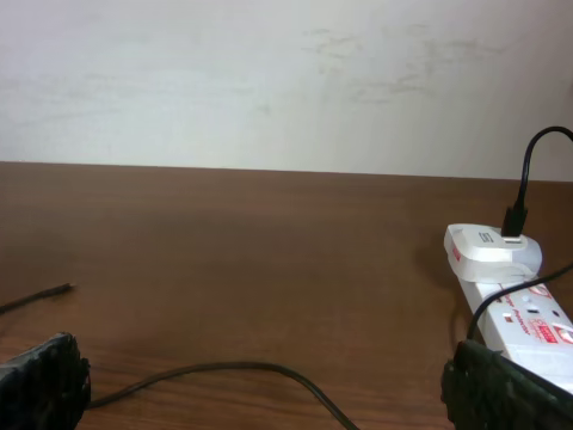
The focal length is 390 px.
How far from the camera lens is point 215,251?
43.1 centimetres

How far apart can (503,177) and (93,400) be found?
61.5 cm

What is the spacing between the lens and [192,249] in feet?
1.429

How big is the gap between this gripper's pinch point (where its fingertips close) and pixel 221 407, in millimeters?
202

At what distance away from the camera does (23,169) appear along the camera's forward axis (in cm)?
63.6

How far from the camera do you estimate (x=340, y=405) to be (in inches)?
10.63

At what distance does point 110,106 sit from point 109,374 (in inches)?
17.97

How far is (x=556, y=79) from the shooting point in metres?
0.541

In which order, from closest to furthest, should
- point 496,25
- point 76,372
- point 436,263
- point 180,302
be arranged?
point 76,372, point 180,302, point 436,263, point 496,25

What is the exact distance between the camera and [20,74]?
1.933 ft

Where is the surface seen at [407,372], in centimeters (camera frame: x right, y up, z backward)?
(9.1, -11.9, -29.7)

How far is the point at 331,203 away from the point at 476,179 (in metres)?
0.247

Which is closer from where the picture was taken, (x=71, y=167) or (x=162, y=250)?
(x=162, y=250)

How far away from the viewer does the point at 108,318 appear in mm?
338

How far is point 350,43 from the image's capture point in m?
0.537

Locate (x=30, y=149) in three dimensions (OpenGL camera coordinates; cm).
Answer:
(-44.7, 11.4, -65.1)

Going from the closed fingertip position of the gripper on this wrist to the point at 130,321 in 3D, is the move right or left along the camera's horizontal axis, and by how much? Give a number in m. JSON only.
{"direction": "left", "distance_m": 0.133}

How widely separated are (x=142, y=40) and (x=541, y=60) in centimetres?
55.5

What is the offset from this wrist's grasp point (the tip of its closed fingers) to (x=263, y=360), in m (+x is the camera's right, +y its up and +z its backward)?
(-0.014, -0.079, -0.208)

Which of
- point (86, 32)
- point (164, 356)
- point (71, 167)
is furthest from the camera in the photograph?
point (71, 167)

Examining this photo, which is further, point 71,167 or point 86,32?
point 71,167

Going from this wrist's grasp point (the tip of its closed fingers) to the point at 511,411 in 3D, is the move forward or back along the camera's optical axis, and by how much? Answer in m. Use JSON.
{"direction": "back", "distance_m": 0.021}

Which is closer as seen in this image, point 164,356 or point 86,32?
point 164,356

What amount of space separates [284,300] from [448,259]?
0.187 m

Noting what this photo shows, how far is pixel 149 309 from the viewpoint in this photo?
0.349m

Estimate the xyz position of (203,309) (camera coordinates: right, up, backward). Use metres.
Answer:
(-0.076, -0.086, -0.350)
